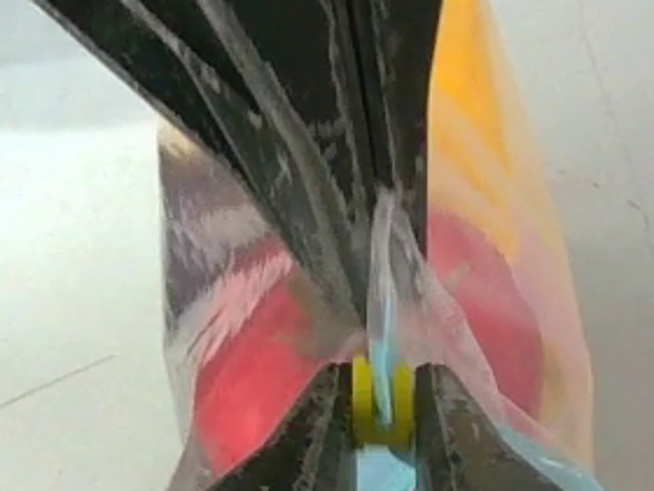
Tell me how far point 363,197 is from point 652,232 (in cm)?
33.7

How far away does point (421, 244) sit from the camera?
0.148 meters

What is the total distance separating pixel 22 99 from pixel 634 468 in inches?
12.49

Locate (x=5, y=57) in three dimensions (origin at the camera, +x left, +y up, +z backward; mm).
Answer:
(150, 88, -483)

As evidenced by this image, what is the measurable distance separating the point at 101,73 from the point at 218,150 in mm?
342

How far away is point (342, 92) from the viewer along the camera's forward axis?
0.123 meters

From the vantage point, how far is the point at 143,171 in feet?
1.498

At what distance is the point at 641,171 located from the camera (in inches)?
17.87

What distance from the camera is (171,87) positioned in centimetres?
14.8

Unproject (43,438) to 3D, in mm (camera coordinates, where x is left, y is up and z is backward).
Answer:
(113, -78, -409)

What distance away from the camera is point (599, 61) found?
0.478 metres

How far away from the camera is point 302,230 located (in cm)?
14.6

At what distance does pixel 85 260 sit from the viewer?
1.446 feet

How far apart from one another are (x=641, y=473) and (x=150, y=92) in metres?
0.314

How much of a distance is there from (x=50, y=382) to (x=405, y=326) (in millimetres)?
304

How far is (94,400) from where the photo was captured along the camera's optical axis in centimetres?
41.6

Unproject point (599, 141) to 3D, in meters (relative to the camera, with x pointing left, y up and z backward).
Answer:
(-0.127, 0.048, -0.461)
